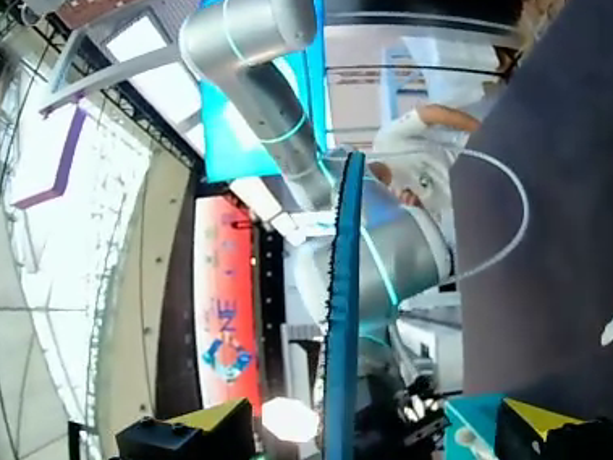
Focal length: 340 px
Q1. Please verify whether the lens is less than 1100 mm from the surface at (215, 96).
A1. No.

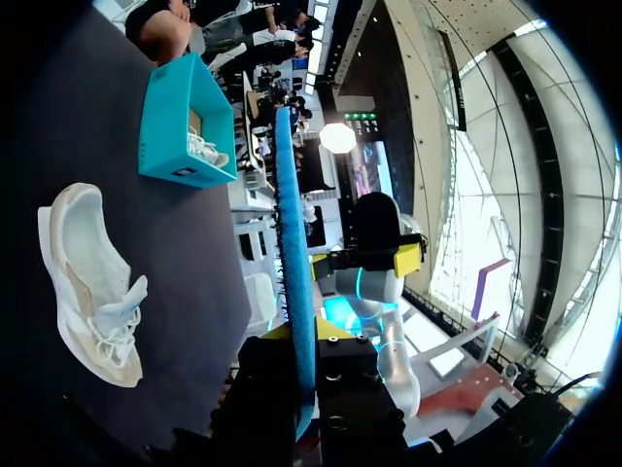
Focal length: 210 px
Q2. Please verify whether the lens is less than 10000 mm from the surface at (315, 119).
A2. Yes.

